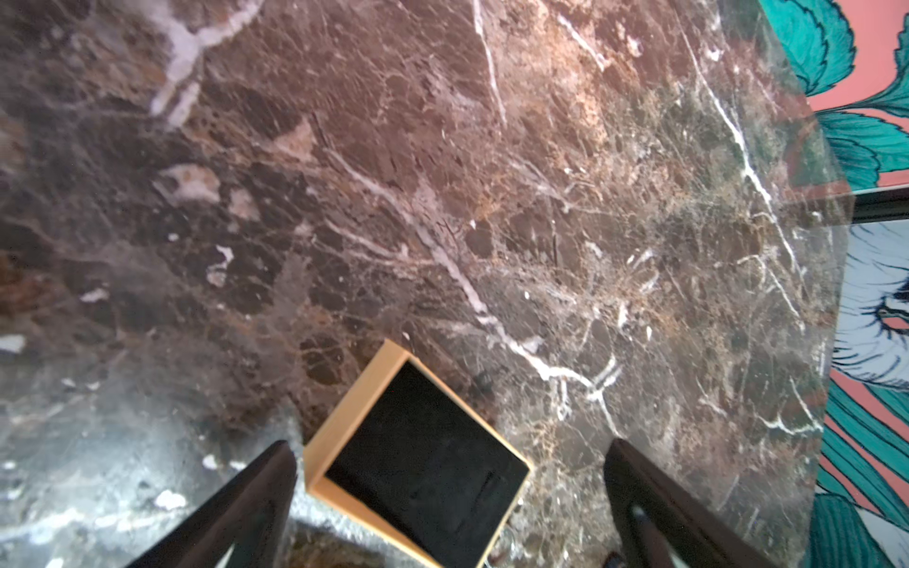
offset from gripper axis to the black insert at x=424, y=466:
left: 8mm, down: 21mm
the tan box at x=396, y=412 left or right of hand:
left
